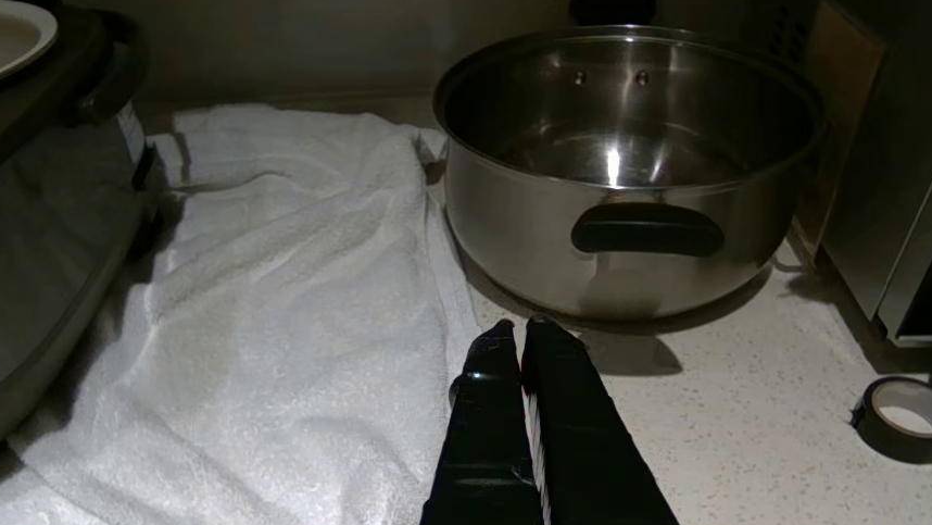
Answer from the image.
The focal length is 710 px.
Please check if the steel pan's width goes beyond 10 cm.
(a) No
(b) Yes
b
Pick the nearer of the steel pan and the towel.
(a) the towel
(b) the steel pan
a
